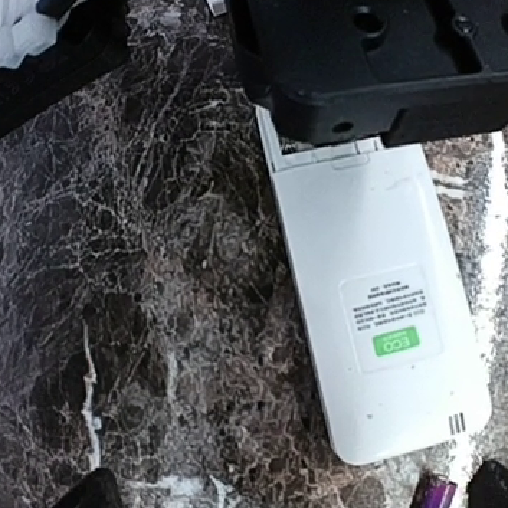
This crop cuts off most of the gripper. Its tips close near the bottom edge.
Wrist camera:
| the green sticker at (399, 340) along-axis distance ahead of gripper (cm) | 6.4 |
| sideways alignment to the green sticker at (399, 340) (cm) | 3.4 to the right |
